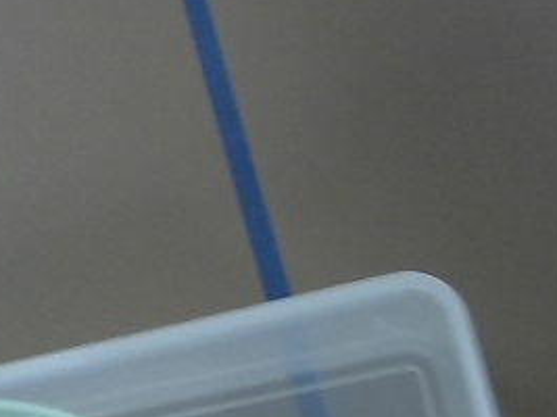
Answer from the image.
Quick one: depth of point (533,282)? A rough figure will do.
roughly 0.32m
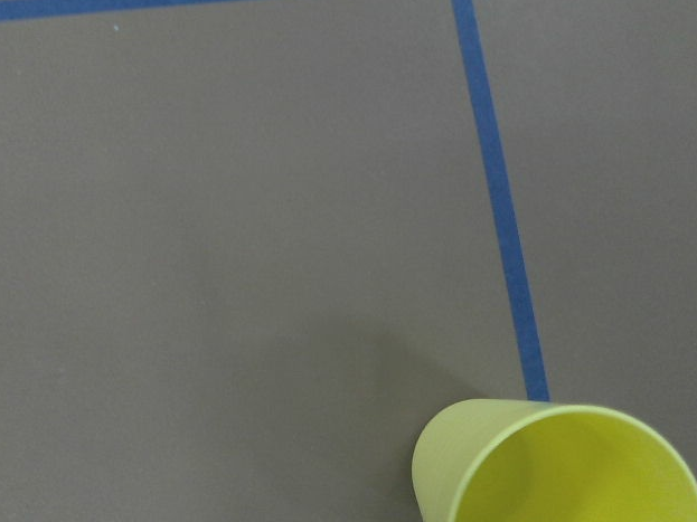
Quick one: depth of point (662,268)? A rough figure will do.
roughly 0.24m
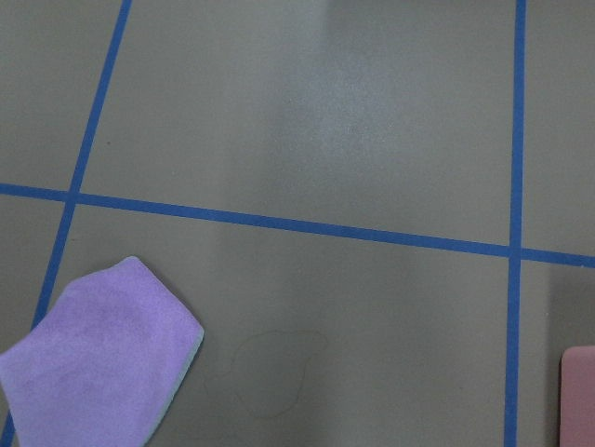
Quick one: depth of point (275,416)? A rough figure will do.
roughly 0.35m
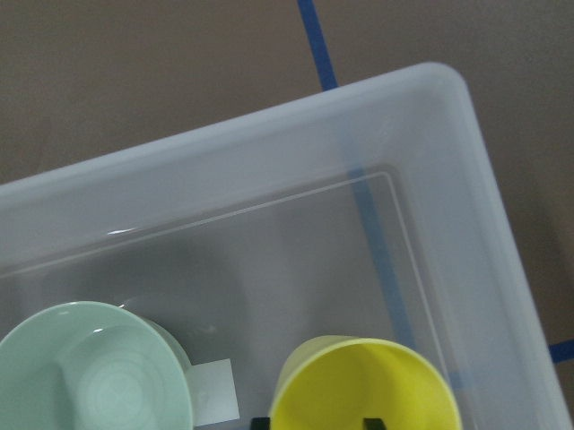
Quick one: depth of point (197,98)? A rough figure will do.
roughly 0.28m
